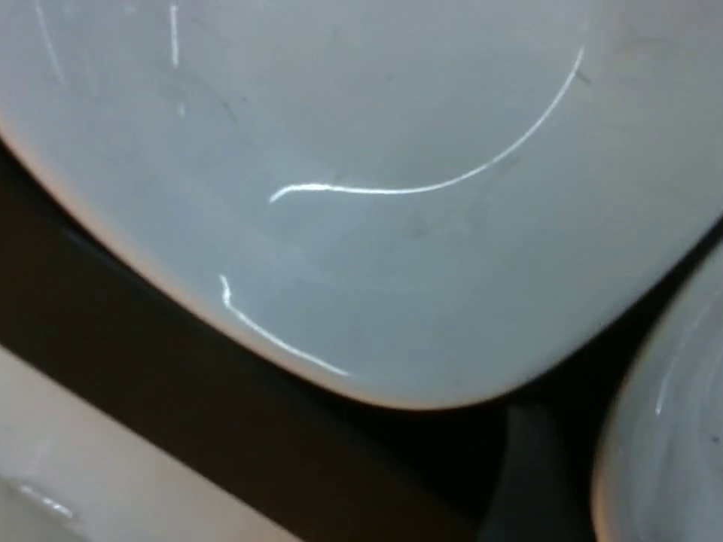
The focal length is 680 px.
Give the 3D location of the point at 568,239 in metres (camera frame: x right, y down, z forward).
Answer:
(0.037, -0.006, 0.120)

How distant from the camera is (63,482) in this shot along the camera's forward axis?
0.15 metres

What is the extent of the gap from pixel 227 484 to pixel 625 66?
0.344ft

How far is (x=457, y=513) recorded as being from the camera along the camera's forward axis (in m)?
0.13

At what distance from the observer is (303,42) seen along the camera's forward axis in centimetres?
12.4

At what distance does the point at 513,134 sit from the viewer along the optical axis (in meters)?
0.13

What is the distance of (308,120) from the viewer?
12.7 cm

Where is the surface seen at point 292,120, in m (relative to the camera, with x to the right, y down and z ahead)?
(-0.013, -0.028, 0.126)

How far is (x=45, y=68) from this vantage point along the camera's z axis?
10.8 centimetres

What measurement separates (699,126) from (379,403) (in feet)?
0.24

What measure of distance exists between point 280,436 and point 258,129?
0.181 ft

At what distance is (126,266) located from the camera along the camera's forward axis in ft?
0.38

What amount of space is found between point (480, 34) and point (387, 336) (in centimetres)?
5.8

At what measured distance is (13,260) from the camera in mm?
115

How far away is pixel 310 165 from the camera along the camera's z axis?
12.7cm

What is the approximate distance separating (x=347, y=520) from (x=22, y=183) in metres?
0.08

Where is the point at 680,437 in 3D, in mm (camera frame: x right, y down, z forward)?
(66, 35, 137)
